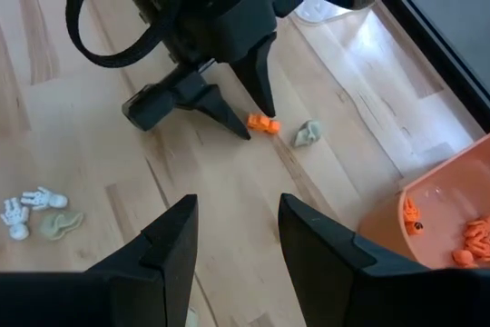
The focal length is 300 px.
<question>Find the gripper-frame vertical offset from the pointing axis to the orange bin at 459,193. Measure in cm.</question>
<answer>down 8.0 centimetres</answer>
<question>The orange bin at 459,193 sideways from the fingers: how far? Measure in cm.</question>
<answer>right 23.6 centimetres</answer>
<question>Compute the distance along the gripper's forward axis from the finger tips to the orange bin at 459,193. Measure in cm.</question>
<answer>17.1 centimetres</answer>
